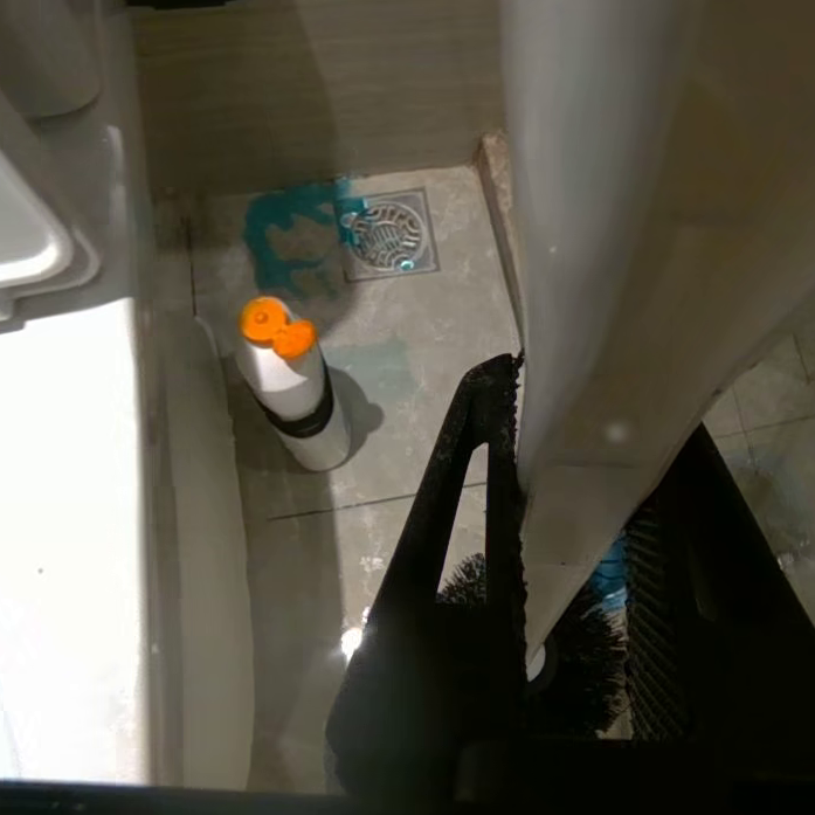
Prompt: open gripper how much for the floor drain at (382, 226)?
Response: Somewhere near 93mm.

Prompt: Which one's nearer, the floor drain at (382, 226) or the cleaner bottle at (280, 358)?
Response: It looks like the cleaner bottle is nearer.

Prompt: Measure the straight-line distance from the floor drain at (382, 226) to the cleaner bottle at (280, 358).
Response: Around 358mm, point to point.

